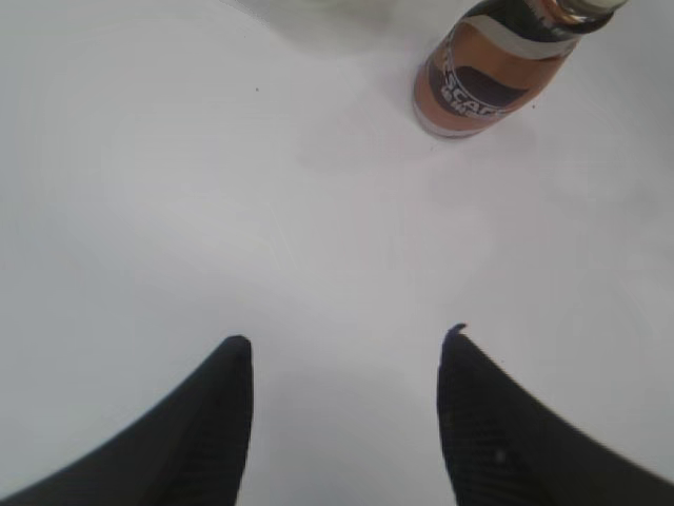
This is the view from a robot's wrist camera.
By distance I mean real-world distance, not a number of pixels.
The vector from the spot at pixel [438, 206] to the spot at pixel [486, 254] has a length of 1.7 inches.
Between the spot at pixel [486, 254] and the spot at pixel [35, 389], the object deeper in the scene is the spot at pixel [486, 254].
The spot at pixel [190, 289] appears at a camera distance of 11.9 inches.
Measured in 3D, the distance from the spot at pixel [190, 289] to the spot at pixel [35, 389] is 3.8 inches.
